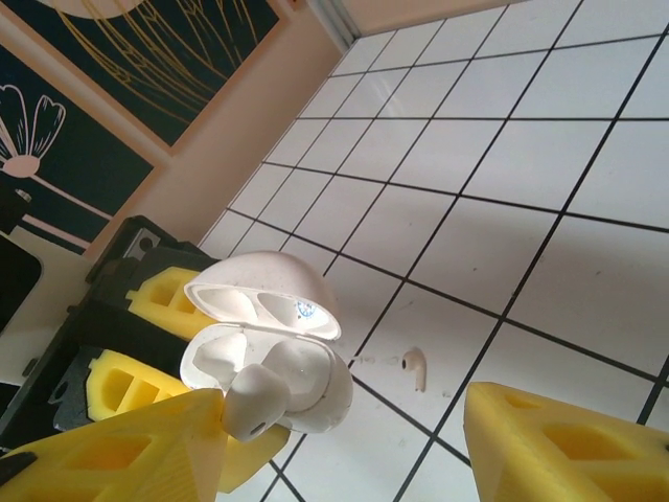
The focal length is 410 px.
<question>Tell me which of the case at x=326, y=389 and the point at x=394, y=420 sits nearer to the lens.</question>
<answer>The case at x=326, y=389.</answer>
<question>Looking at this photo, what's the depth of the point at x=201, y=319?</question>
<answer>13.1 centimetres.</answer>
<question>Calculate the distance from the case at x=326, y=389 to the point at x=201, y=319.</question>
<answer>5.2 centimetres.</answer>
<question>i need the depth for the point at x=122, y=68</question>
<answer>61.7 centimetres.</answer>
